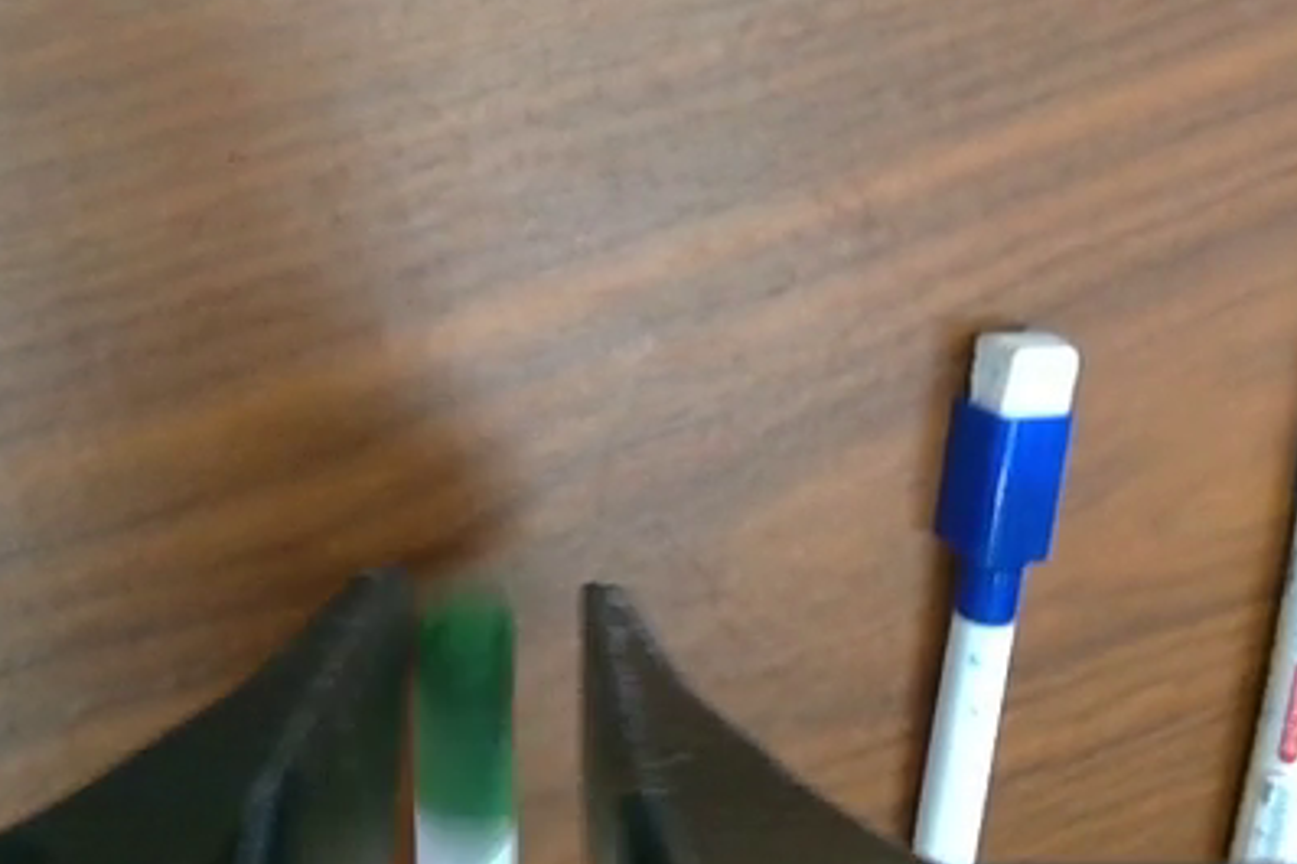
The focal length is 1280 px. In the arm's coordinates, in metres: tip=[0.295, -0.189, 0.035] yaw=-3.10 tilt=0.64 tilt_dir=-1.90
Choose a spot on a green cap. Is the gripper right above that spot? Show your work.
Green cap: pixel (467, 637)
Going straight down, the gripper lands at: (451, 540)
Offset right in the image ≈ 0.002 m
Offset up in the image ≈ -0.011 m
Image right, in the arm's axes = (cos(yaw), sin(yaw)) = (cos(-3.10), sin(-3.10)) = (-0.999, -0.042)
Image up, in the arm's axes = (-sin(yaw), cos(yaw)) = (0.042, -0.999)
Move = offset right × image right + offset up × image up = 0.002 × (-0.999, -0.042) + (-0.011) × (0.042, -0.999) = (-0.002, 0.011) m
Target = tip + move = (0.295, -0.189) + (-0.002, 0.011) = (0.293, -0.178) m
Length of the move = √((-0.002)² + 0.011²) = 0.011 m
Lined up (within 0.02 m)? 0.011 < 0.02, so yes
